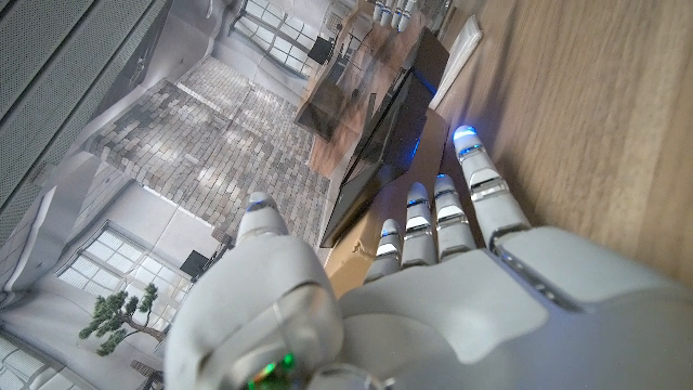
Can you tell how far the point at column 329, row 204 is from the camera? 0.731 m
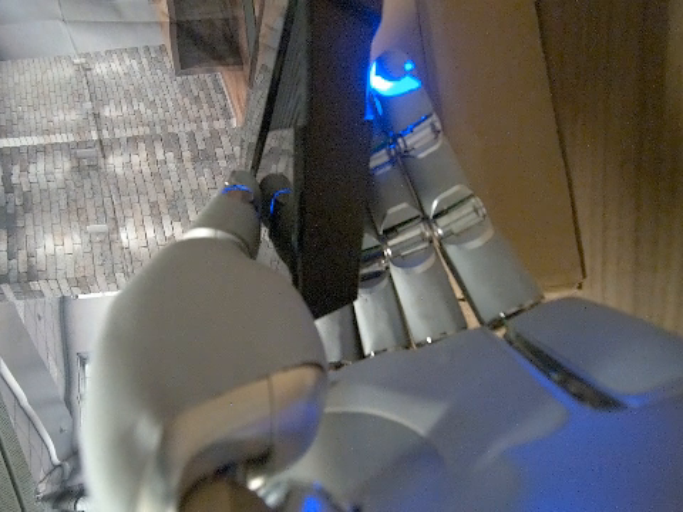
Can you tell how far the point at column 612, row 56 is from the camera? 0.151 m
